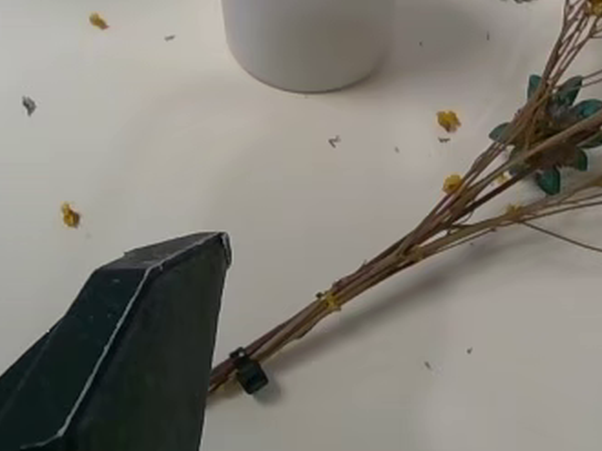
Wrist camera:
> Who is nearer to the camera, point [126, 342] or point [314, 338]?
Point [126, 342]
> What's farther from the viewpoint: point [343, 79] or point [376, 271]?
Point [343, 79]
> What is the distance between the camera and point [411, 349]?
25.0 cm
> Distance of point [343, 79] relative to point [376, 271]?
10.2 cm
